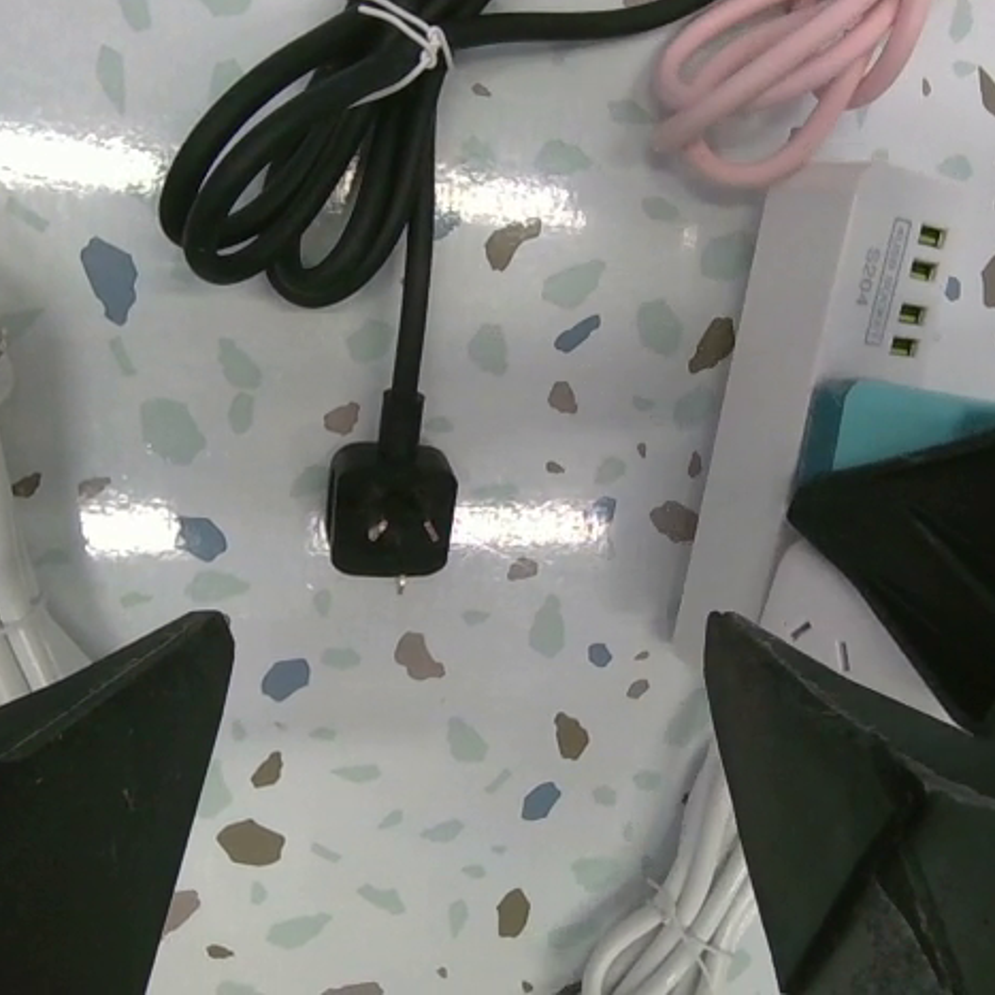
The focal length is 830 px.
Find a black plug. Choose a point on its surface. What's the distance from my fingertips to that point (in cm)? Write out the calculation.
Where the fingertips would meet: pixel (464, 627), depth ~ 14.8 cm
Black plug: pixel (395, 484), depth ~ 22.6 cm
Ahead = object depth - fingertip depth = 22.6 - 14.8 = 7.8 cm
Right of the fingertips ~ -2.3 cm
Down from the fingertips ~ -2.6 cm
Total distance = sqrt(ahead**2 + right**2 + down**2) = sqrt(7.8**2 + (-2.3)**2 + (-2.6)**2) = 8.5 cm
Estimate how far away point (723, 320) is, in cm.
26.3
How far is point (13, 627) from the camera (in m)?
0.198
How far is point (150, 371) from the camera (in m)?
0.223
